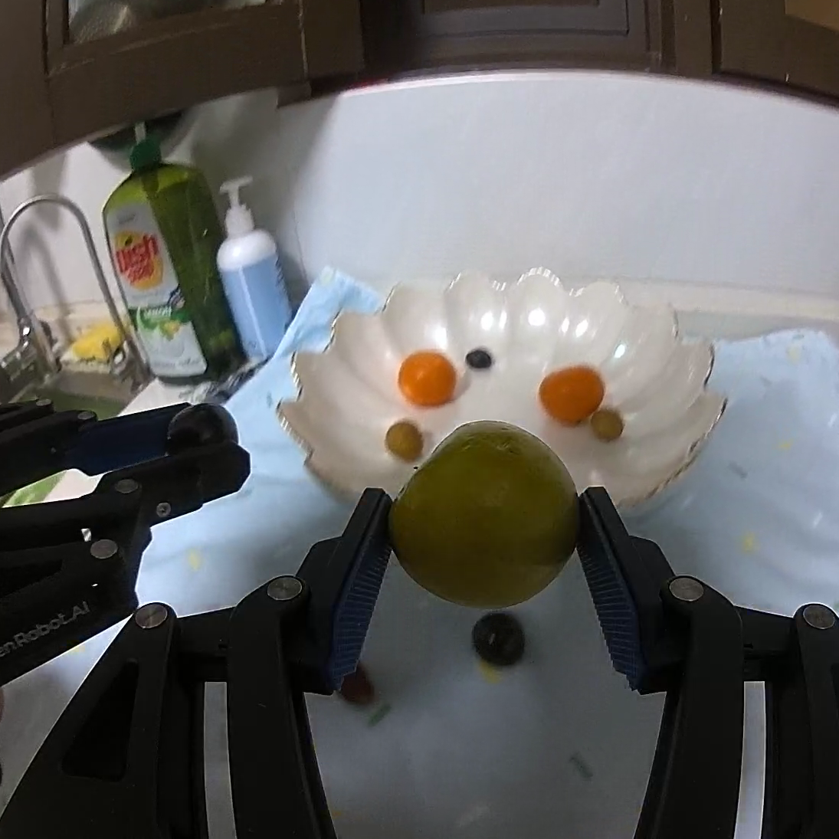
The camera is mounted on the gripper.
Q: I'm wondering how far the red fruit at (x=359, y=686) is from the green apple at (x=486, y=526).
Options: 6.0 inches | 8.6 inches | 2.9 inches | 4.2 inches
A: 6.0 inches
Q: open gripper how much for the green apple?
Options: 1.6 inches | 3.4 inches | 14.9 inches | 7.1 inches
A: 1.6 inches
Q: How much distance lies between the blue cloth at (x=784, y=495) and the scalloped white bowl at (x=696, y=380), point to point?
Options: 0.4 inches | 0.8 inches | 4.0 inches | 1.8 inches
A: 4.0 inches
